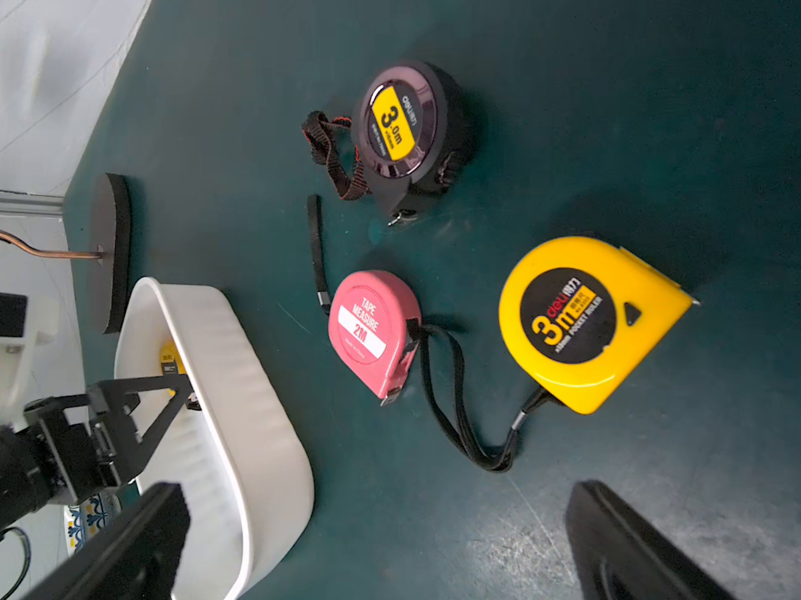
[request] How far apart are the fingertips and the black tape measure?
A. 4.2 cm
B. 15.6 cm
C. 8.1 cm
[reply] B
[request] The black round label at 568,307 is to the right of the end effector, true?
A. No
B. Yes
[reply] B
[request] How far should you strafe to line up with the pink case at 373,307?
[reply] 0.4 cm right.
[request] In the camera on the hand, the black round label at 568,307 is how much up or down from the gripper center line?
[reply] 1.0 cm up.
[request] After going 30 cm forward, am I still short of the pink case?
A. No
B. Yes
[reply] A
